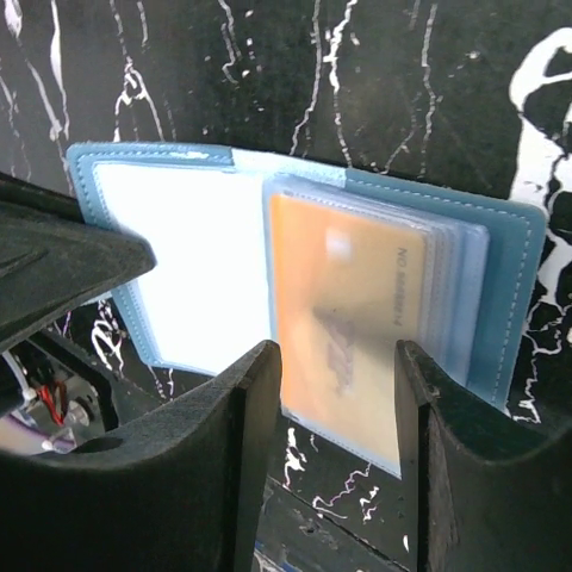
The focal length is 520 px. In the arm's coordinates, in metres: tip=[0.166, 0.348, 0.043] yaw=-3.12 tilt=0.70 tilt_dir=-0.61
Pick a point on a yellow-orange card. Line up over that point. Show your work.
Yellow-orange card: at (350, 256)
Going straight down, the gripper lands at: (361, 330)
Gap right in the picture ≈ -0.003 m
Gap up in the picture ≈ 0.024 m
Picture right, in the arm's axes = (cos(yaw), sin(yaw)) = (cos(-3.12), sin(-3.12)) = (-1.000, -0.022)
Picture up, in the arm's axes = (-sin(yaw), cos(yaw)) = (0.022, -1.000)
Move = gap right × picture right + gap up × picture up = -0.003 × (-1.000, -0.022) + 0.024 × (0.022, -1.000) = (0.004, -0.024) m
Target = tip + move = (0.166, 0.348) + (0.004, -0.024) = (0.170, 0.324) m
Length of the move = √(0.004² + (-0.024)²) = 0.024 m
Lined up before moving (within 0.02 m)? 0.024 ≥ 0.02, so no
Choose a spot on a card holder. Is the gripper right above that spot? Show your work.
Card holder: at (182, 196)
Going straight down, the gripper lands at: (361, 330)
Gap right in the picture ≈ -0.066 m
Gap up in the picture ≈ 0.033 m
Picture right, in the arm's axes = (cos(yaw), sin(yaw)) = (cos(-3.12), sin(-3.12)) = (-1.000, -0.022)
Picture up, in the arm's axes = (-sin(yaw), cos(yaw)) = (0.022, -1.000)
Move = gap right × picture right + gap up × picture up = -0.066 × (-1.000, -0.022) + 0.033 × (0.022, -1.000) = (0.067, -0.032) m
Target = tip + move = (0.166, 0.348) + (0.067, -0.032) = (0.233, 0.316) m
Length of the move = √(0.067² + (-0.032)²) = 0.074 m
Lined up (within 0.02 m)? 0.074 ≥ 0.02, so no
